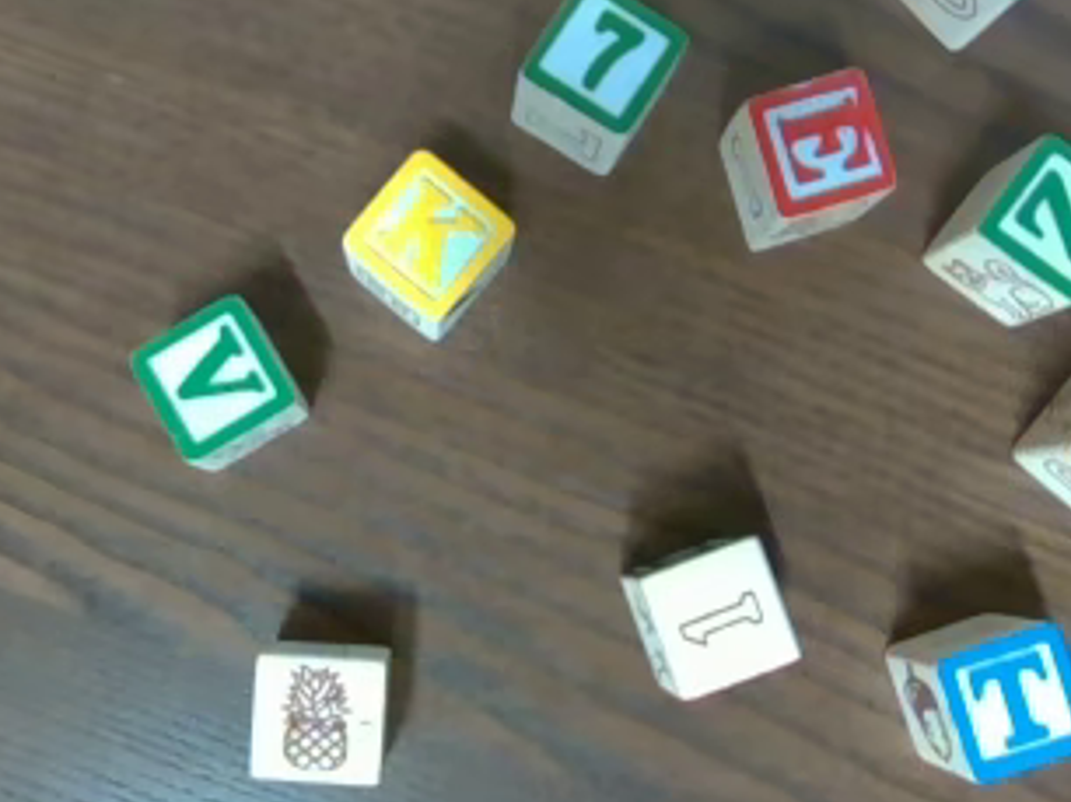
What's the actual width across the yellow-faced cube @ x=435, y=236 (millimetres)? A rough figure will do.
Approx. 32 mm.

Depth estimate for the blue-lettered cube @ x=995, y=709, please. Give it in millimetres. A rough figure will do.
Approx. 260 mm.

